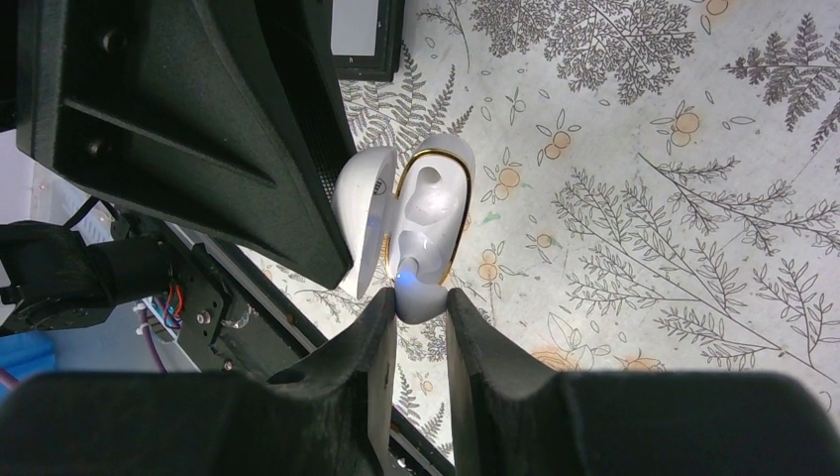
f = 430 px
camera-to-charging case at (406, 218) distance - 5.4 inches
gripper lateral delta to the charging case - Left 0.2 inches
